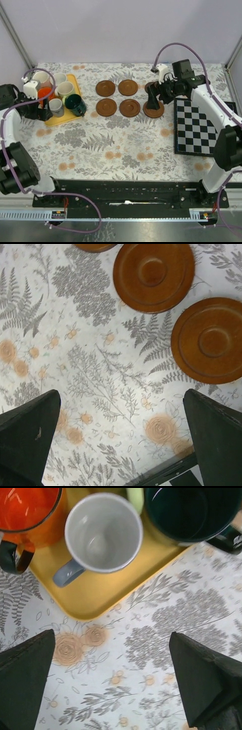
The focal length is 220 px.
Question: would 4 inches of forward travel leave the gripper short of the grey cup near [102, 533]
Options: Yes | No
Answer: Yes

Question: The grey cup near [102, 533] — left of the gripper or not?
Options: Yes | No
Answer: Yes

